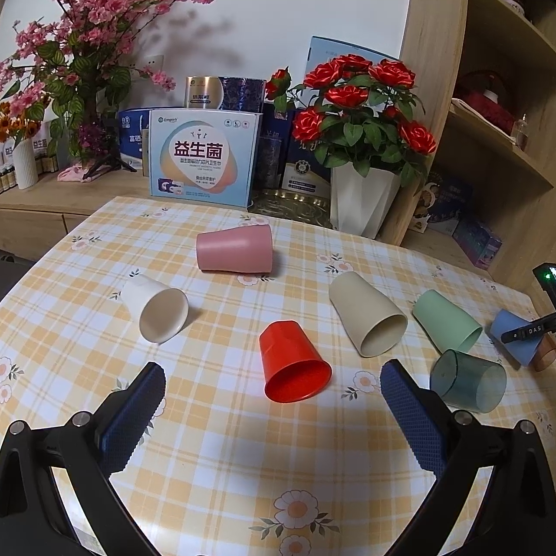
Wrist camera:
<question>Tell me the distance from the camera to the red cup seen at column 295, row 372. (in millimetres) Number only.</question>
<answer>276</answer>
<question>Tell me: the rose pot seen at column 360, row 202 or the white cup seen at column 158, row 307, which is nearer the camera?</question>
<answer>white cup</answer>
<question>The red cup seen at column 295, row 372: how wide in millimetres? Number only.</question>
<answer>55</answer>
<question>How big is the red cup seen at column 295, row 372 along its longest side in millimetres? Number only.</question>
<answer>85</answer>
